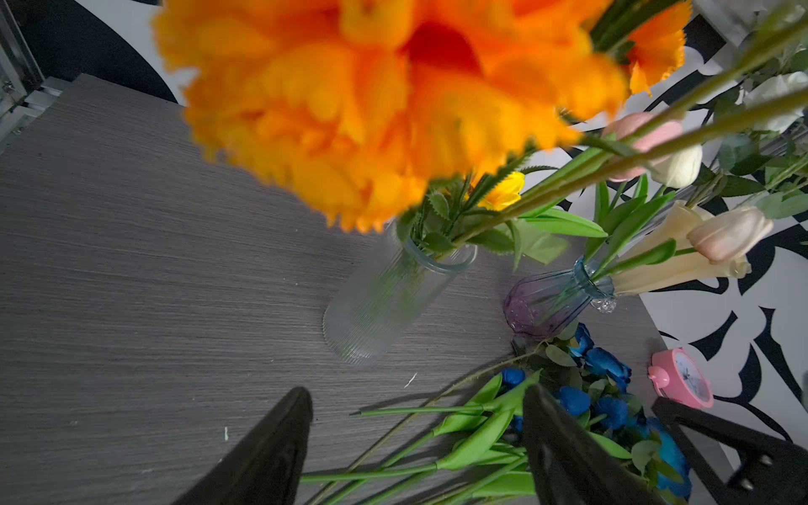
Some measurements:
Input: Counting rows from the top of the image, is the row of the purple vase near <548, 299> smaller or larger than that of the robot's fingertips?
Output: smaller
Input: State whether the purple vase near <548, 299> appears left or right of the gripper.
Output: right
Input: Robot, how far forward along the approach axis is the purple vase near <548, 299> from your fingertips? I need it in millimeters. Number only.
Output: 262
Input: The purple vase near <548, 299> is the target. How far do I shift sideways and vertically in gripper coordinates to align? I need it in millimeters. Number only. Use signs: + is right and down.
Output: 195, 159
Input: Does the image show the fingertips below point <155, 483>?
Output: no
